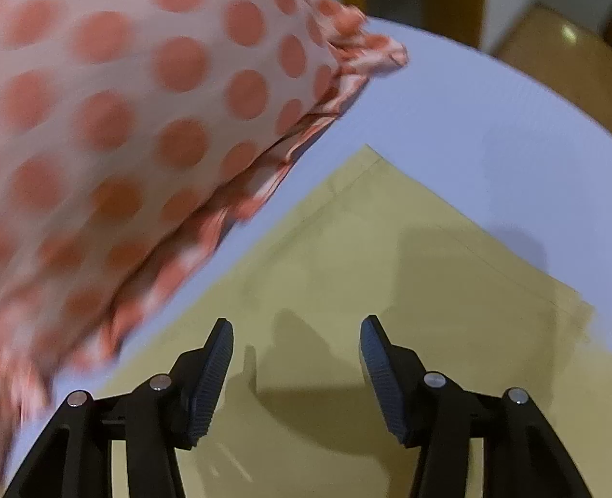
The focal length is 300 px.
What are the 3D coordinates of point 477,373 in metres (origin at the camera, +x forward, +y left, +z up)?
(0.121, -0.086, -0.062)

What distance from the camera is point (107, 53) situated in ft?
0.291

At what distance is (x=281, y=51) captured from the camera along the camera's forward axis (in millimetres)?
148

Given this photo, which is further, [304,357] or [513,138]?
[513,138]

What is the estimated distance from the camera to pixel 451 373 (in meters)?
0.127

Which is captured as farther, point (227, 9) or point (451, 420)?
point (227, 9)

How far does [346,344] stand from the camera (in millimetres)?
147

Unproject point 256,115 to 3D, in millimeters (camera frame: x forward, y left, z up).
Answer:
(158, 28, 77)

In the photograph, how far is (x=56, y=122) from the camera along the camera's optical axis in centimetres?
8.7

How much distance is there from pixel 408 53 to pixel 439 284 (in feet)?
0.816

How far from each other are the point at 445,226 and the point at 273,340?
0.118m

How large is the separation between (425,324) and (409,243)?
0.047 metres

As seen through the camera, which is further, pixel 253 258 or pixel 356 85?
pixel 356 85

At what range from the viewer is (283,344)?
154 millimetres

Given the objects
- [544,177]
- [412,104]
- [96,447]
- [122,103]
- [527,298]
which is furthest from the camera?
[412,104]

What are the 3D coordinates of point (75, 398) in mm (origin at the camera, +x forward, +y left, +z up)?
(59, 67, -44)

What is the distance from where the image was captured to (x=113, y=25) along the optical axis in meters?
0.084

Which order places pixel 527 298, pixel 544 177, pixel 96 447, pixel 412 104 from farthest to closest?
1. pixel 412 104
2. pixel 544 177
3. pixel 527 298
4. pixel 96 447

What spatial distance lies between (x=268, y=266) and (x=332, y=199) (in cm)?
5.8

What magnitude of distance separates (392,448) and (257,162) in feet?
0.632

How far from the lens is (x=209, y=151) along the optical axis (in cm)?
14.9

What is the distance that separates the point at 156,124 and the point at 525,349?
221 millimetres

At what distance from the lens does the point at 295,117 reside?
18.3 cm
